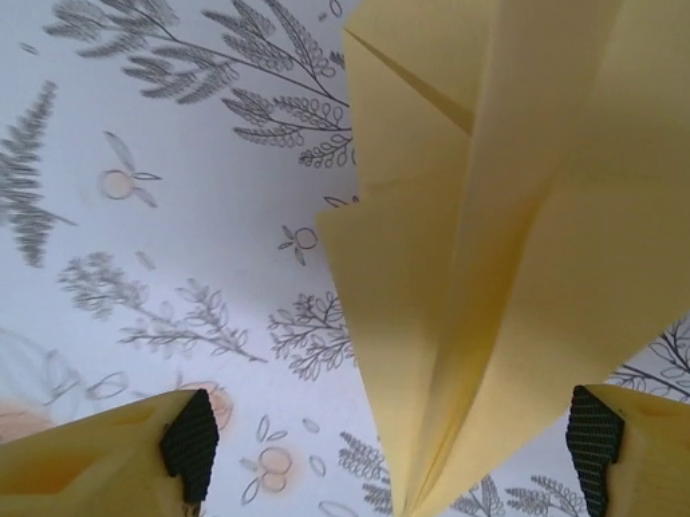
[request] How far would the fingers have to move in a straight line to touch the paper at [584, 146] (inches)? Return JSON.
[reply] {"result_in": 3.2}
